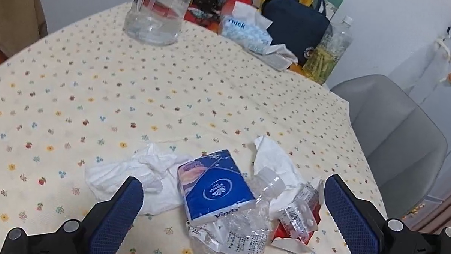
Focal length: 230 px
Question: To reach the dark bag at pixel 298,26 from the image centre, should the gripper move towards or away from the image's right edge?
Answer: towards

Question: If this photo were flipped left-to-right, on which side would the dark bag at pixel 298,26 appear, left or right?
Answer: left

